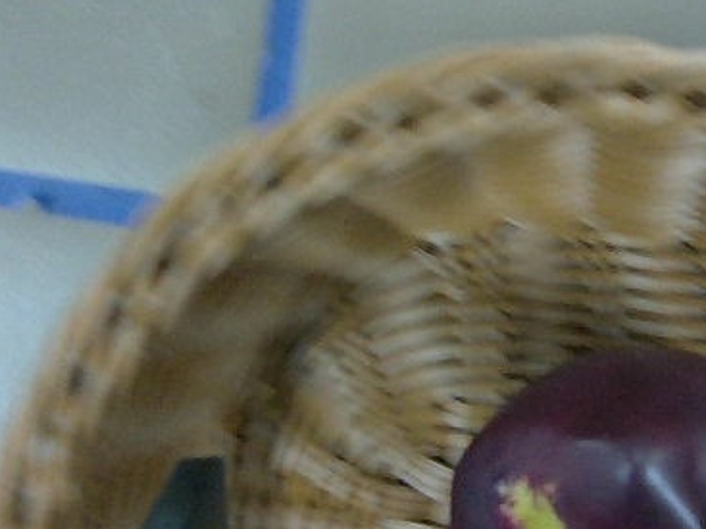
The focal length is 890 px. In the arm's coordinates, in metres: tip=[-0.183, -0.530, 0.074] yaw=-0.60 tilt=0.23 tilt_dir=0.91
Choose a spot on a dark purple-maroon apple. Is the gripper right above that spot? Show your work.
Dark purple-maroon apple: at (610, 495)
Where the gripper would land: (488, 464)
Error right in the image ≈ 0.020 m
Error up in the image ≈ -0.002 m
Image right, in the arm's axes = (cos(yaw), sin(yaw)) = (cos(-0.60), sin(-0.60)) = (0.825, -0.565)
Image up, in the arm's axes = (-sin(yaw), cos(yaw)) = (0.565, 0.825)
Move = error right * image right + error up * image up = 0.020 * (0.825, -0.565) + (-0.002) * (0.565, 0.825) = (0.015, -0.013) m
New position = tip + move = (-0.183, -0.530) + (0.015, -0.013) = (-0.168, -0.543) m
Distance to move = sqrt(0.015^2 + (-0.013)^2) = 0.01985 m
Lined up (within 0.02 m)? 0.01985 < 0.02, so yes
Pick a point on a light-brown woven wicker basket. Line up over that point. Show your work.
Light-brown woven wicker basket: at (333, 302)
Where the gripper would land: (488, 464)
Error right in the image ≈ -0.034 m
Error up in the image ≈ 0.028 m
Image right, in the arm's axes = (cos(yaw), sin(yaw)) = (cos(-0.60), sin(-0.60)) = (0.825, -0.565)
Image up, in the arm's axes = (-sin(yaw), cos(yaw)) = (0.565, 0.825)
Move = error right * image right + error up * image up = -0.034 * (0.825, -0.565) + 0.028 * (0.565, 0.825) = (-0.012, 0.042) m
New position = tip + move = (-0.183, -0.530) + (-0.012, 0.042) = (-0.195, -0.488) m
Distance to move = sqrt((-0.012)^2 + 0.042^2) = 0.044 m
Lined up before the move (within 0.02 m)? 0.044 >= 0.02, so no
